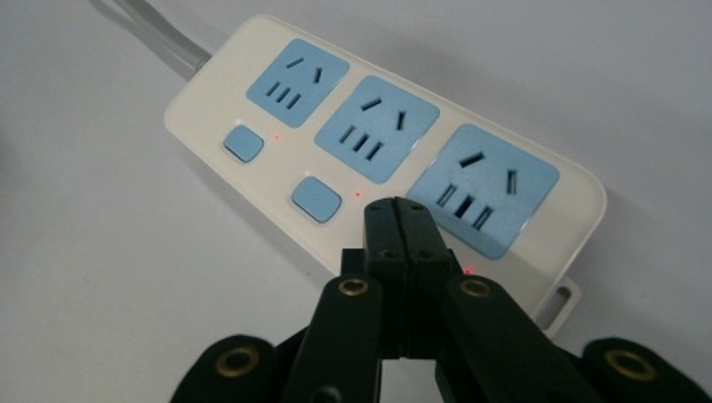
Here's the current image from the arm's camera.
How much jaw opening does the blue switch button at (314, 197) require, in cm? Just the number. Answer: 1.1
Checking: how far is the power strip at (324, 136) from my camera right now, in cm? Just the number. Answer: 13.2
Measure how far the blue switch button at (314, 197) and the power strip at (324, 136) are from each other. Answer in cm. Just the number. Answer: 2.3
